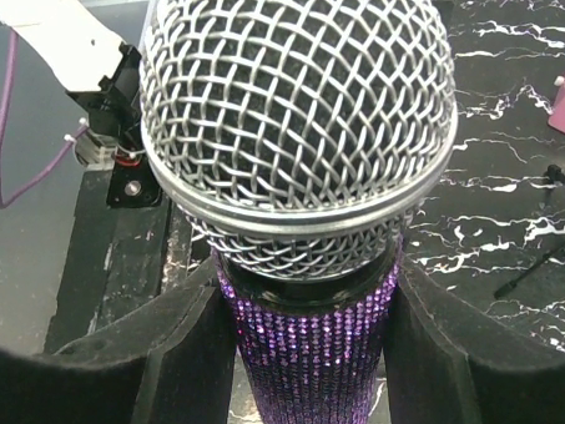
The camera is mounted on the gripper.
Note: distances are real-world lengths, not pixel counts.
Distance (point (135, 230), point (248, 278)) - 21.2 inches
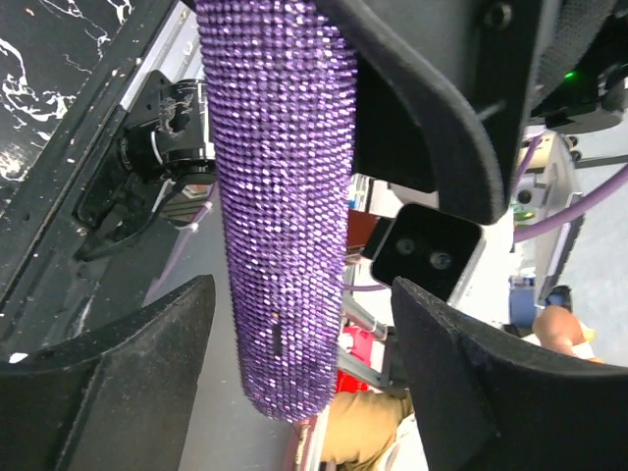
Distance (point (84, 218), point (119, 315)) - 4.1 inches
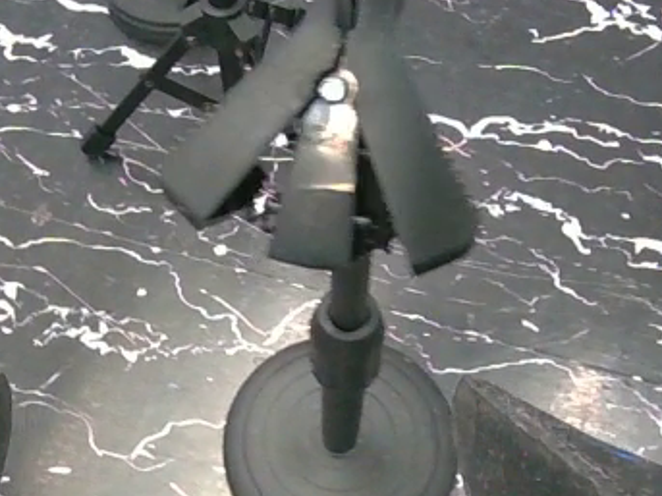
Distance (point (618, 236), point (165, 220)) - 9.7 inches
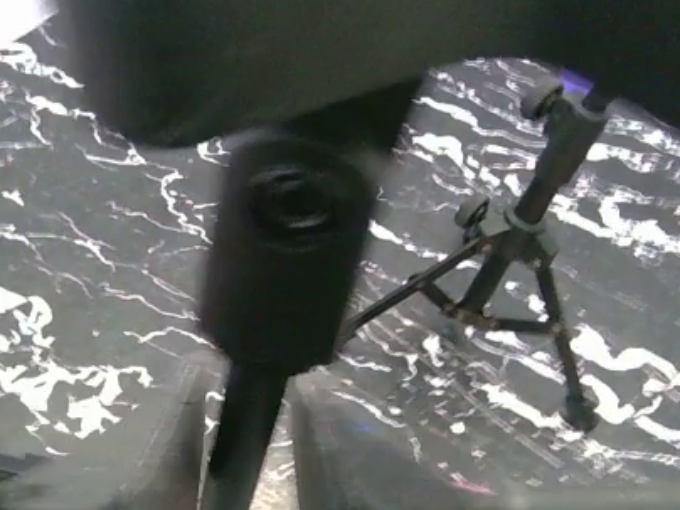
Distance (point (595, 263), point (571, 322)) - 2.6 inches
